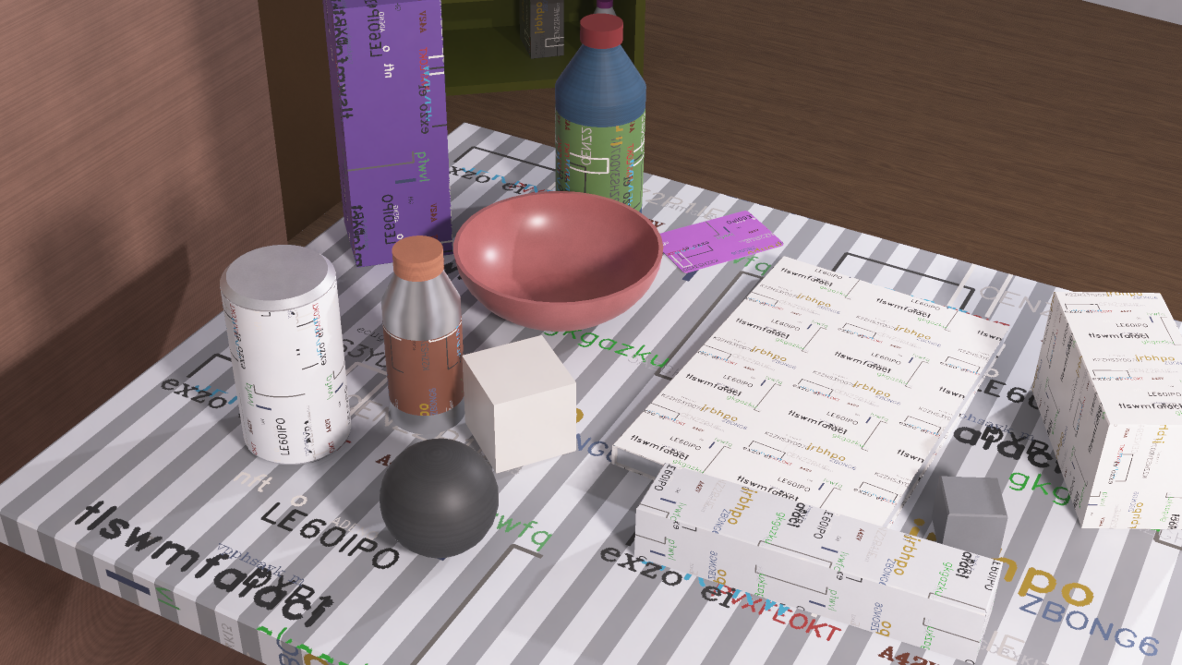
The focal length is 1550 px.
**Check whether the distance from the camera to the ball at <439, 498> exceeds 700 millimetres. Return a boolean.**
true

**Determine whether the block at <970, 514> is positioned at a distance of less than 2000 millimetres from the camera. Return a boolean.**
true

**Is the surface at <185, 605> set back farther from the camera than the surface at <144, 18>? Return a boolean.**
false

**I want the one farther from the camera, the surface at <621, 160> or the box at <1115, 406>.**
It would be the surface at <621, 160>.

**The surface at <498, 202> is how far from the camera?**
1102 millimetres from the camera.

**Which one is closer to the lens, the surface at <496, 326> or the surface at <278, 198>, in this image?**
The surface at <496, 326> is closer.

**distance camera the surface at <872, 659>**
That's 820 millimetres.

